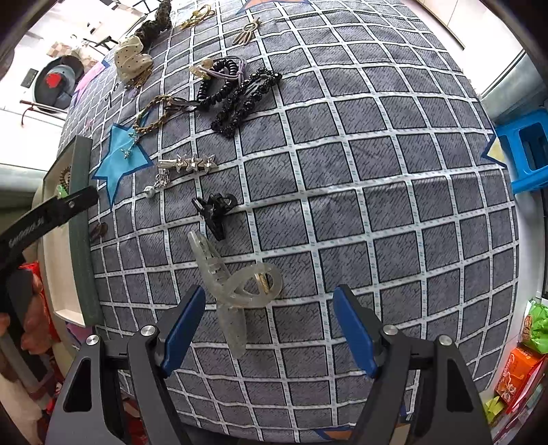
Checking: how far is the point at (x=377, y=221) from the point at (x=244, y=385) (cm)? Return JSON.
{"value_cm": 19.3}

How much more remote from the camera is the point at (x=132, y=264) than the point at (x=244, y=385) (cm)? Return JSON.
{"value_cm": 3.1}

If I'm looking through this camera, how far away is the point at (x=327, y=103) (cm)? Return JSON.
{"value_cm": 14.9}

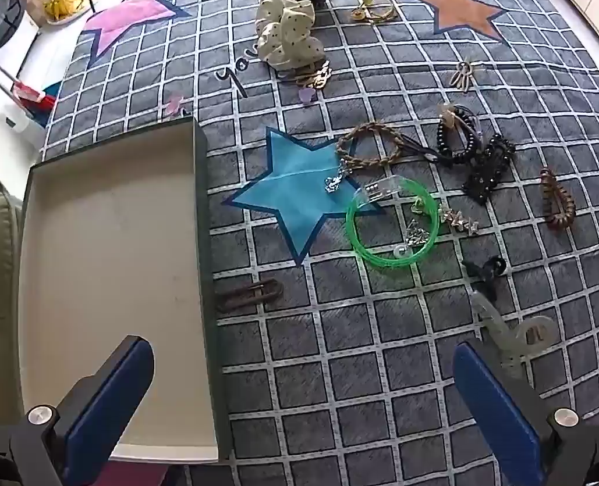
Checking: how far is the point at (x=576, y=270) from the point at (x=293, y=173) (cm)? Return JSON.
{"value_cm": 29.0}

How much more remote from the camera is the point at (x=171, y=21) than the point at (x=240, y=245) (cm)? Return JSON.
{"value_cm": 10.7}

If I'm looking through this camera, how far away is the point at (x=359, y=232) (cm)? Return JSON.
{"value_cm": 29.9}

